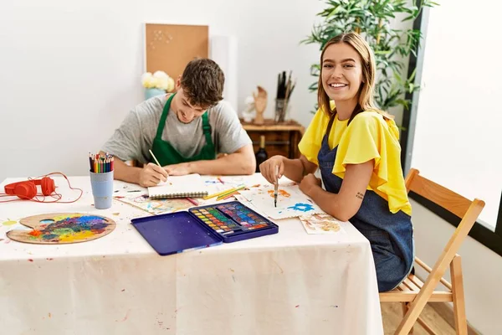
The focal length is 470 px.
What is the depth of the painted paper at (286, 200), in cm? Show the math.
Opposite edges: (236, 197), (323, 212)
Physical span ≈ 32.0 cm
Span in pixels = √((323 - 236)² + (212 - 197)²) = 88 px
Distance from the camera = focal length × physical span / span in pixels = 470 × 32.0 / 88 = 170.9 cm
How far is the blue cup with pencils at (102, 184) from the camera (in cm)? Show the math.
Opposite edges: (101, 152), (103, 209)
Physical span ≈ 18.7 cm
Span in pixels = √((103 - 101)² + (209 - 152)²) = 57 px
Distance from the camera = focal length × physical span / span in pixels = 470 × 18.7 / 57 = 154.2 cm
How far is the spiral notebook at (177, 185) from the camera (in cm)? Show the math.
Opposite edges: (147, 187), (205, 185)
Physical span ≈ 21.6 cm
Span in pixels = √((205 - 147)² + (187 - 185)²) = 58 px
Distance from the camera = focal length × physical span / span in pixels = 470 × 21.6 / 58 = 175.0 cm
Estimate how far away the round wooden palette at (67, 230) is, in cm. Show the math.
Opposite edges: (7, 231), (112, 231)
Physical span ≈ 30.9 cm
Span in pixels = 112 - 7 = 105 px
Distance from the camera = focal length × physical span / span in pixels = 470 × 30.9 / 105 = 138.3 cm
